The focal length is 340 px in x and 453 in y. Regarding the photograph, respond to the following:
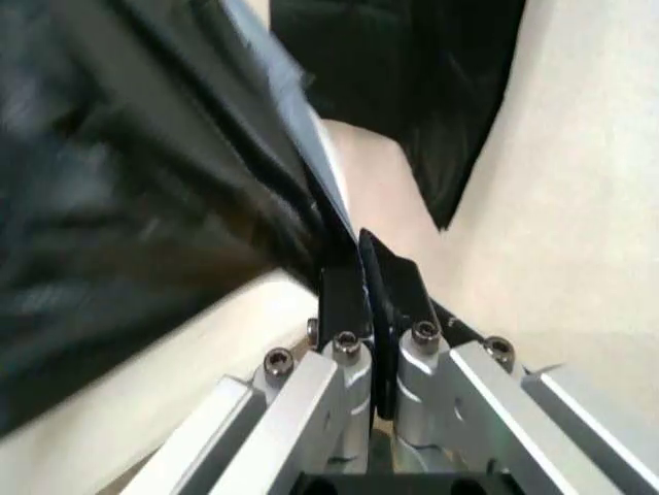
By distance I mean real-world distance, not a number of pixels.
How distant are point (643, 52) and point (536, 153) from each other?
0.096 metres

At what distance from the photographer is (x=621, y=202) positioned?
1.035ft

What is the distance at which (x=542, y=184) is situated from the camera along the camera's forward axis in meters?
0.350

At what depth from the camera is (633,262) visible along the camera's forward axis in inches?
13.05

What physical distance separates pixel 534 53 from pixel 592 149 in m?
0.087

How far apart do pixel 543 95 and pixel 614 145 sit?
7.0 centimetres

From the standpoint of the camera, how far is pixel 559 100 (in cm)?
31.0

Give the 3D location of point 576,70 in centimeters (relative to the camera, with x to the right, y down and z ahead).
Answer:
(22.4, -11.9, 29.4)

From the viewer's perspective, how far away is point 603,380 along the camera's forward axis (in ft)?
1.321

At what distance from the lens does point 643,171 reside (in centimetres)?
29.6

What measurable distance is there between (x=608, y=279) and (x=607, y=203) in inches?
2.79

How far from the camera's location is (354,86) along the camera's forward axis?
16.41 inches

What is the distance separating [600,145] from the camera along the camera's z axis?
1.005 feet

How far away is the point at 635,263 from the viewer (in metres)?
0.330

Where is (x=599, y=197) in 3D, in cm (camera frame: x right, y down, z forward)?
(27.1, -3.8, 32.5)

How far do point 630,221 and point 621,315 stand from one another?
0.294ft

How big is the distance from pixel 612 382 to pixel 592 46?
301mm

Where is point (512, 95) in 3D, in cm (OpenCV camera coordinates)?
(19.0, -11.7, 33.5)
